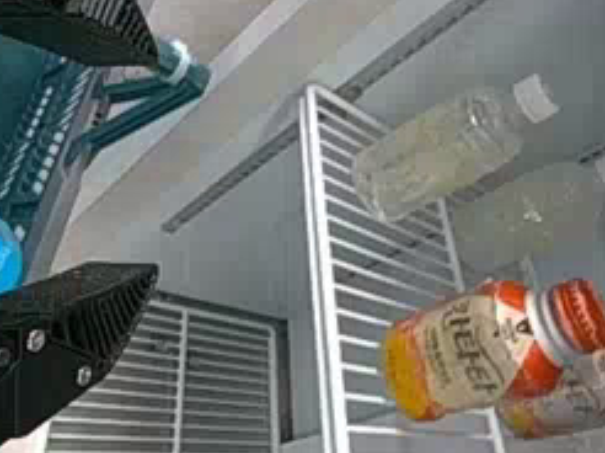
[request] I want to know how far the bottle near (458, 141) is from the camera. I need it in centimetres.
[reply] 36.5 centimetres
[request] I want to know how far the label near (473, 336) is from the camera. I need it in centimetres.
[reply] 29.3 centimetres
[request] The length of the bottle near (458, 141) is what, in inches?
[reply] 6.0 inches
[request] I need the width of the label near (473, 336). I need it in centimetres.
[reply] 6.1 centimetres
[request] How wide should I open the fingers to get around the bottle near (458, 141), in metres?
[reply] 0.059 metres
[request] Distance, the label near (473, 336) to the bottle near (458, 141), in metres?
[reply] 0.132 metres
